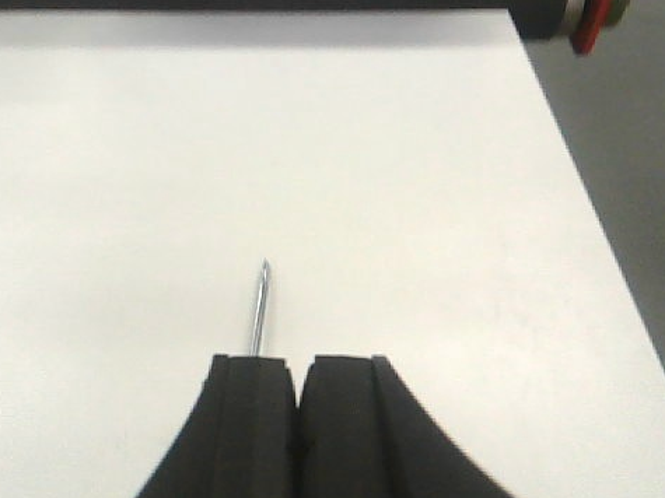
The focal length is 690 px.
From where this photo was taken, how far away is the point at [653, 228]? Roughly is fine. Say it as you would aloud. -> One hundred fifty-one centimetres
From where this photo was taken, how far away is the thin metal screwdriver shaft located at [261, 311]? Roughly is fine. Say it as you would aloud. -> Forty-two centimetres
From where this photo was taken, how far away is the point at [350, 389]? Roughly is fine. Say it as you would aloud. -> Ten centimetres
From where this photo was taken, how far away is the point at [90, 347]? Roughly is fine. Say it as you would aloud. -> Forty-one centimetres
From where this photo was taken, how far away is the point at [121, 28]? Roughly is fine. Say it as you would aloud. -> Sixty-four centimetres
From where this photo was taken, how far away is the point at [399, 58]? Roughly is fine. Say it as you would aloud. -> Sixty-one centimetres
